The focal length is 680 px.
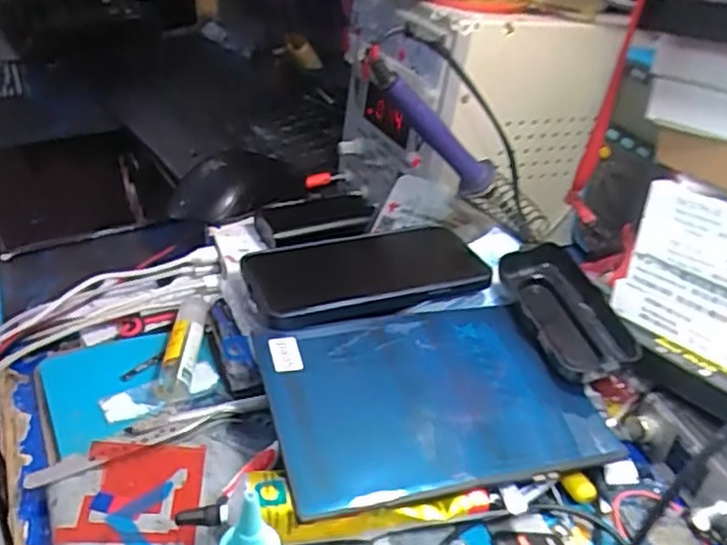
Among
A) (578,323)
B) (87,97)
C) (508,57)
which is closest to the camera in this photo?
(578,323)

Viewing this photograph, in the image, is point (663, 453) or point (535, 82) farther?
point (535, 82)

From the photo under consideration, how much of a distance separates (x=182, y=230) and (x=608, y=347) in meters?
0.341

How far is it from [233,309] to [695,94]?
31.3 centimetres

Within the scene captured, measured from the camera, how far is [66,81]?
82.9 cm

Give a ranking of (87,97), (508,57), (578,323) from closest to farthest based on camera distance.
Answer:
(578,323) < (508,57) < (87,97)

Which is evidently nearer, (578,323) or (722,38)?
(722,38)

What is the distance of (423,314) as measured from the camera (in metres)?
0.453

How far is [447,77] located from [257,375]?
257mm

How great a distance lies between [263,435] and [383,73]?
25.6 centimetres

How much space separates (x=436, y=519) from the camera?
0.349 meters

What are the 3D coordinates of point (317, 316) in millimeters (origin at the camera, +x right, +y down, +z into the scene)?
(-29, 27, 422)

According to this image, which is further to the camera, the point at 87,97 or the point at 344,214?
the point at 87,97

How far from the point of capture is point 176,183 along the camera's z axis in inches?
26.23

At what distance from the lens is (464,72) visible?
1.620 feet

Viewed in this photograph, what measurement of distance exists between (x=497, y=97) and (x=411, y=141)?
0.075 m

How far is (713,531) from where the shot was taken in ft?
1.196

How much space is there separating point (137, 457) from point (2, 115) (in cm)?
63.1

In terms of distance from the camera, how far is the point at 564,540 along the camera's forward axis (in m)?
0.359

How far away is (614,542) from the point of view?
14.05 inches

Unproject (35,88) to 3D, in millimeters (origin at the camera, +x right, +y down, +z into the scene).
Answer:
(-399, -224, 829)

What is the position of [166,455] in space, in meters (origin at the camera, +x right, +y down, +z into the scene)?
(-0.111, 0.103, 0.384)

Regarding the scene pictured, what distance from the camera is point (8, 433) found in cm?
41.2
